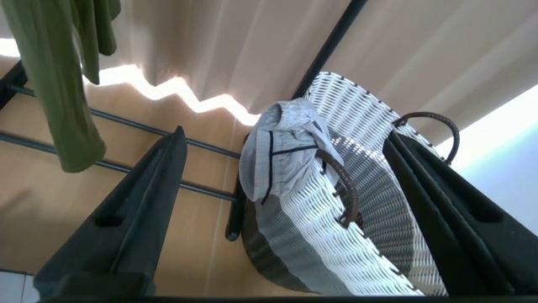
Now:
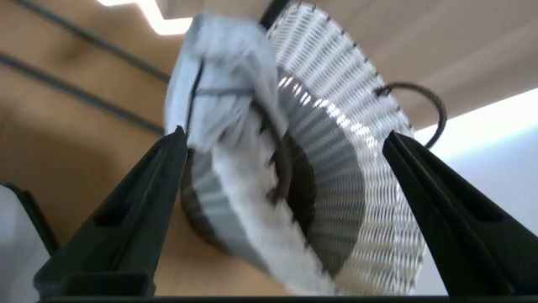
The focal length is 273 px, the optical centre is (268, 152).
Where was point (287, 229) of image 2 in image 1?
[363, 245]
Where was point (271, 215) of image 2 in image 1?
[345, 236]
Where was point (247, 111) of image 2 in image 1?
[313, 160]
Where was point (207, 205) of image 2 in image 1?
[276, 247]
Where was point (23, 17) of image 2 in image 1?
[100, 123]
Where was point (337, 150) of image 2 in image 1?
[373, 177]
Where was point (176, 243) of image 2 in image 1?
[249, 290]
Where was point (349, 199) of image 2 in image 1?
[394, 217]
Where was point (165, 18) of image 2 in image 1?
[200, 100]
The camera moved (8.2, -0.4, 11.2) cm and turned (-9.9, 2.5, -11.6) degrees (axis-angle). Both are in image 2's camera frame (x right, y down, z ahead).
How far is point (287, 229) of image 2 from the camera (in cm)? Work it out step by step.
In image 1: (363, 245)
Lens distortion: small
Without the rotation = (363, 245) rotated by (9.9, -2.5, 11.6) degrees = (331, 209)
Disparity in x = 331 - 287 = 44 px
Pixels from centre = 331 - 268 = 63 px
Depth = (focal length × move right - pixels from centre × move ahead) / disparity = (273 × 8.2 - 63 × 11.2) / 44 = (2238.6 - 705.6) / 44 = 1533 / 44 = 34.8 cm
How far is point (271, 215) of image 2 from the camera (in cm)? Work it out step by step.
In image 1: (345, 236)
Lens distortion: small
Without the rotation = (345, 236) rotated by (9.9, -2.5, 11.6) degrees = (317, 198)
Disparity in x = 317 - 271 = 46 px
Pixels from centre = 317 - 268 = 49 px
Depth = (focal length × move right - pixels from centre × move ahead) / disparity = (273 × 8.2 - 49 × 11.2) / 46 = (2238.6 - 548.8) / 46 = 1689.8 / 46 = 36.7 cm
